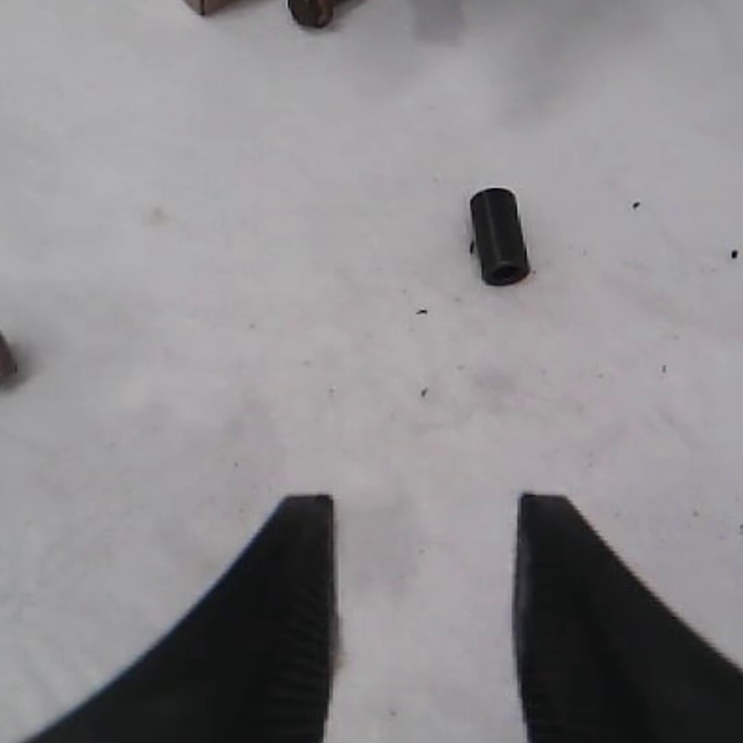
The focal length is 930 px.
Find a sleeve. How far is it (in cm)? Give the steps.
Location: (501, 236)
Endpoints: (486, 188), (505, 284)
Size in the image = √((505 - 486)² + (284 - 188)²) = 98 px
True size ≈ 3.7 cm
Depth = focal length · true size / size in the image = 930 · 3.7 / 98 = 35.1 cm
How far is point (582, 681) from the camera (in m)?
0.083
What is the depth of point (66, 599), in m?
0.268
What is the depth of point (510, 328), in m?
0.340
